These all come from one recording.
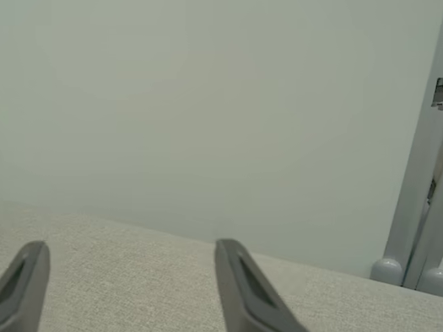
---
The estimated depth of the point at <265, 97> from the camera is 66 centimetres.
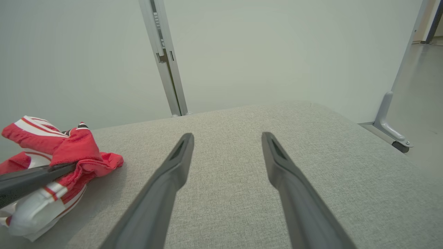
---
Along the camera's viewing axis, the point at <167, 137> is 36 centimetres out.
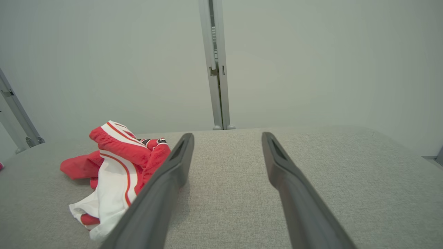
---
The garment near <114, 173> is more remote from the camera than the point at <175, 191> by 18 centimetres.
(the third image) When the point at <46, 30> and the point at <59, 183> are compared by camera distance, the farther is the point at <46, 30>.
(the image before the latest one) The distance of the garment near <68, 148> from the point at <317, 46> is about 80 centimetres.
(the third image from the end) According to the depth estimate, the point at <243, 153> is 70 centimetres from the camera.
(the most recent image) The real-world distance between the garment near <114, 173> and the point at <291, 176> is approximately 27 centimetres.
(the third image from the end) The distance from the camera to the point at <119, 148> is 77 centimetres.
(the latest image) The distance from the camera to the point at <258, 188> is 27 centimetres.
